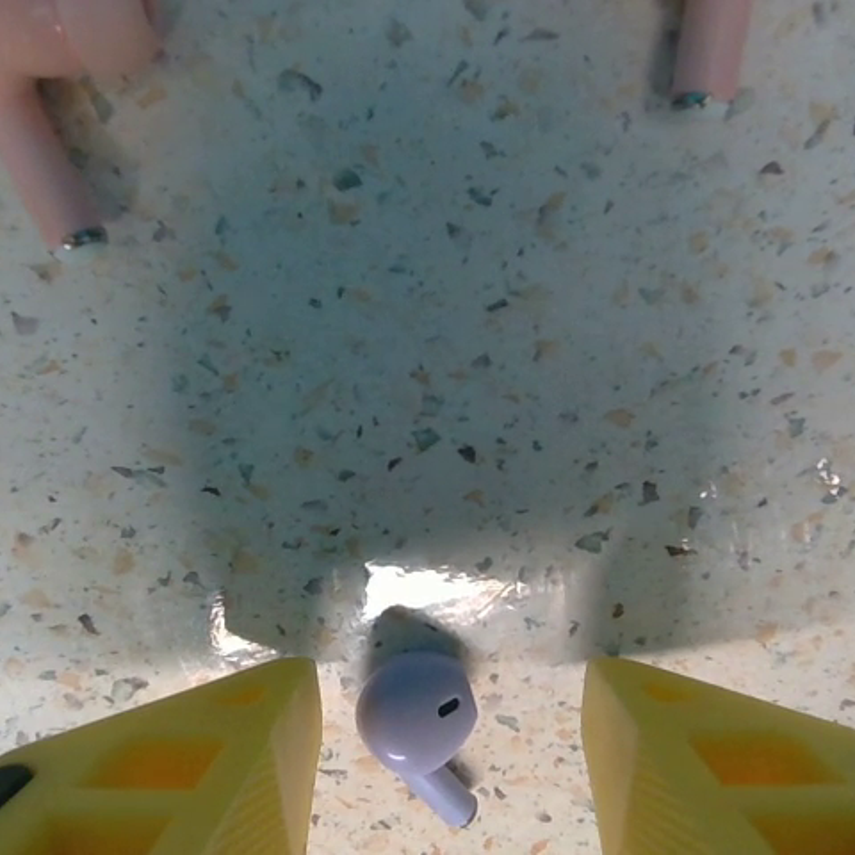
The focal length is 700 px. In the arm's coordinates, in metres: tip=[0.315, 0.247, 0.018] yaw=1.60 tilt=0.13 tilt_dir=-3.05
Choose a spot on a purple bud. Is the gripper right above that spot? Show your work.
Purple bud: at (417, 706)
Going straight down, the gripper lands at: (451, 693)
Offset right in the picture ≈ -0.004 m
Offset up in the picture ≈ -0.001 m
Picture right, in the arm's axes = (cos(yaw), sin(yaw)) = (cos(1.60), sin(1.60)) = (-0.029, 1.000)
Picture up, in the arm's axes = (-sin(yaw), cos(yaw)) = (-1.000, -0.029)
Move = offset right * picture right + offset up * picture up = -0.004 * (-0.029, 1.000) + (-0.001) * (-1.000, -0.029) = (0.001, -0.004) m
Goal = tip + move = (0.315, 0.247) + (0.001, -0.004) = (0.316, 0.243) m
Length of the move = sqrt(0.001^2 + (-0.004)^2) = 0.004 m
Lined up (within 0.02 m)? 0.004 < 0.02, so yes
